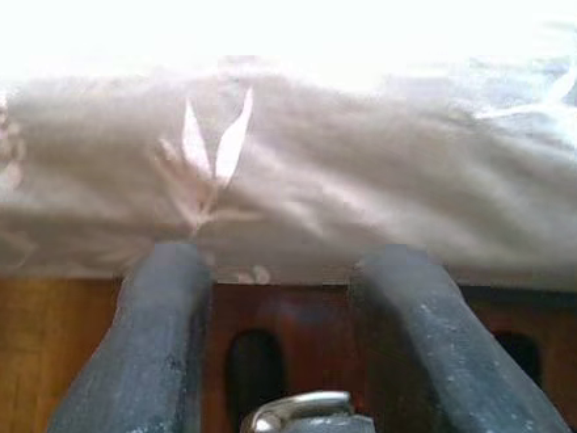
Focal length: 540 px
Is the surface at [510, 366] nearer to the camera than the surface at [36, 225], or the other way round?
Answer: the surface at [510, 366]
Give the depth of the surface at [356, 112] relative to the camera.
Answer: 23.5cm
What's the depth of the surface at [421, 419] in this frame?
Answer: 6.8cm
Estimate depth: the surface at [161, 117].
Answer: 23.2cm
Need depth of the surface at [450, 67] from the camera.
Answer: 23.5cm
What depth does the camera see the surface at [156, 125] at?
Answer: 23.2cm
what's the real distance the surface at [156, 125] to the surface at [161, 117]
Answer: 0.4cm
